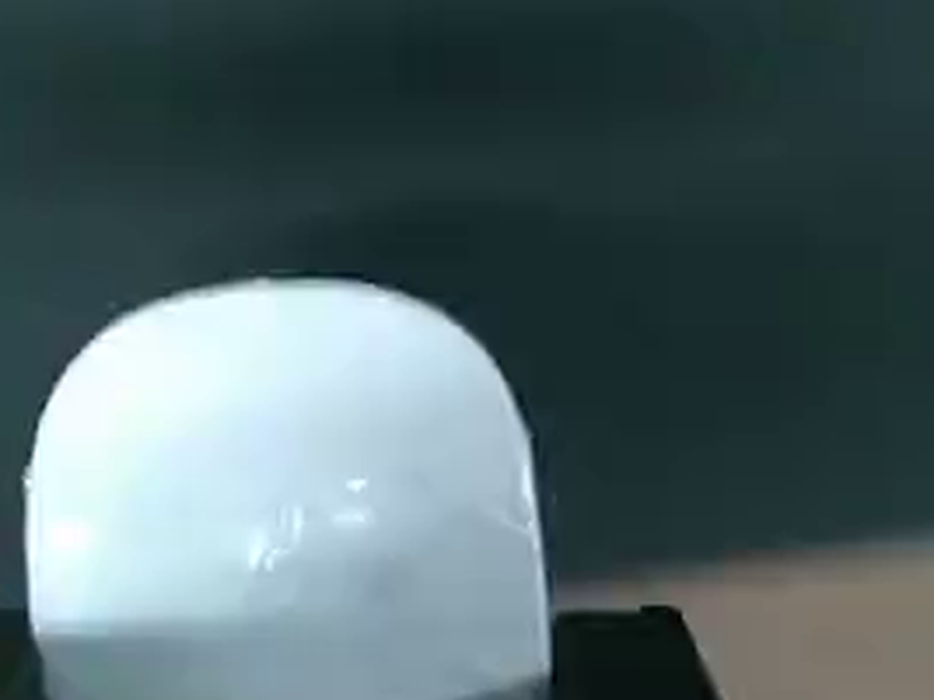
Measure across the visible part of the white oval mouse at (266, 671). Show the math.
Actual size ≈ 5.1 cm
Endpoints: (46, 681), (546, 660)
Apparent size = sqrt((546 - 46)^2 + (681 - 660)^2) = 500 px
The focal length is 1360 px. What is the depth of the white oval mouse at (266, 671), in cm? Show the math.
Depth = focal length * actual size / apparent size = 1360 * 5.1 / 500 = 13.9 cm
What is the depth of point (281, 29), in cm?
24.4
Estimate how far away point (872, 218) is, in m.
0.24
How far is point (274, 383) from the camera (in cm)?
13.7
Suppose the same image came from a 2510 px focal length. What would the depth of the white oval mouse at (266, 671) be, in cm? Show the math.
Depth = focal length * actual size / apparent size = 2510 * 5.1 / 500 = 25.6 cm
